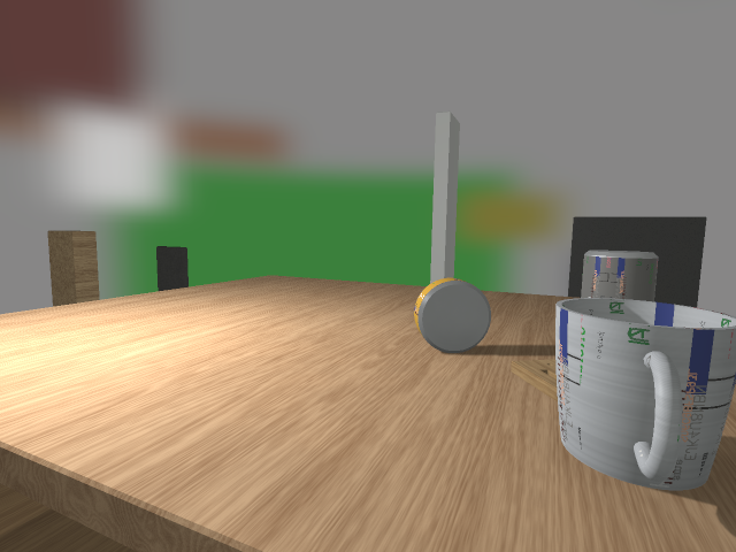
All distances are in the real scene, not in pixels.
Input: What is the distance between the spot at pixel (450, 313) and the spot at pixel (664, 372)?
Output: 27.6 cm
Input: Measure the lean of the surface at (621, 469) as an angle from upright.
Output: 8 degrees
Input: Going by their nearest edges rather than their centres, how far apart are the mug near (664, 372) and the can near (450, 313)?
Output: 16.1 cm
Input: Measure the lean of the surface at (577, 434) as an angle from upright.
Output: 8 degrees
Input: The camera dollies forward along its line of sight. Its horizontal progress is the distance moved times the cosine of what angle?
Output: 6 degrees
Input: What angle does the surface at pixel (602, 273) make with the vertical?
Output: 0 degrees
